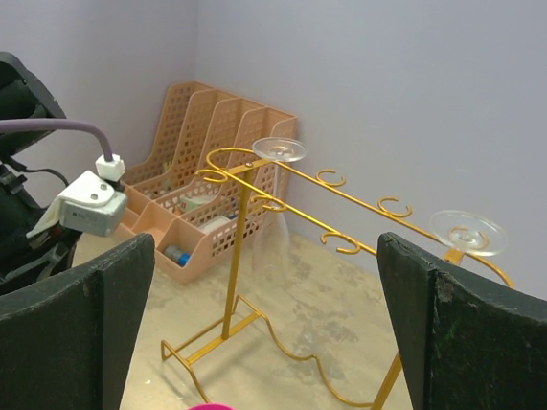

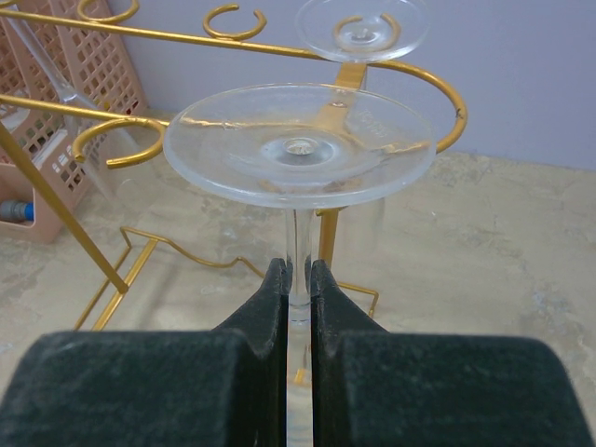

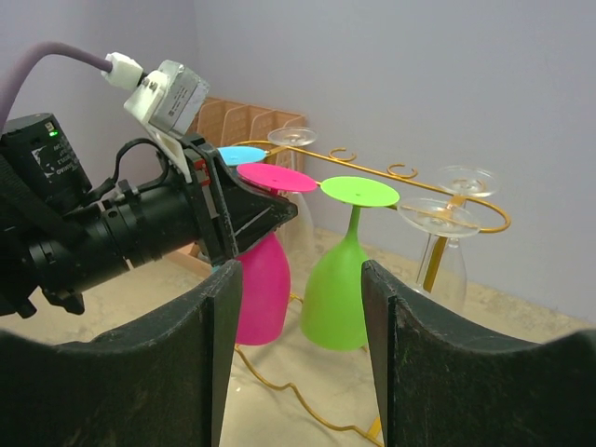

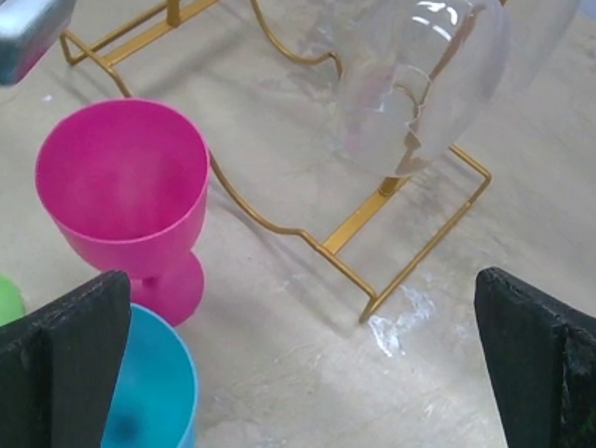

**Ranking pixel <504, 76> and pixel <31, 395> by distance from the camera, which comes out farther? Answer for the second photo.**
pixel <504, 76>

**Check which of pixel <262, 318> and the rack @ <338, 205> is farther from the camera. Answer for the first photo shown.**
rack @ <338, 205>

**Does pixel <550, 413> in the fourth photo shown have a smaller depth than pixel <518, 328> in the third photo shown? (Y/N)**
Y

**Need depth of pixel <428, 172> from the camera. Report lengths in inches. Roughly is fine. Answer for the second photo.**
23

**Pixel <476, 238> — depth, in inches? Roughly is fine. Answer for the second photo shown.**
20

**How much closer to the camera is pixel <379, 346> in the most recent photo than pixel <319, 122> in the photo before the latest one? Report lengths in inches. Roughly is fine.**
16

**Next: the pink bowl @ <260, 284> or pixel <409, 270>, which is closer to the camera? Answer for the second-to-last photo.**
pink bowl @ <260, 284>

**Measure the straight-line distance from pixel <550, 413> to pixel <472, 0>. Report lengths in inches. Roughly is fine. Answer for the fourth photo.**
7

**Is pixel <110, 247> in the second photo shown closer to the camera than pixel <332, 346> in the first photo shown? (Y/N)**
Y

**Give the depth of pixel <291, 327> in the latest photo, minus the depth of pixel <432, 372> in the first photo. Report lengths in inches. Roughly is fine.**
13

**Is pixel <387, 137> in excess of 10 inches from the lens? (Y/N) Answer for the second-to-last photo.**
Y

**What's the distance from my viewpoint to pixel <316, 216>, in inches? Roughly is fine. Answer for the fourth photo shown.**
19

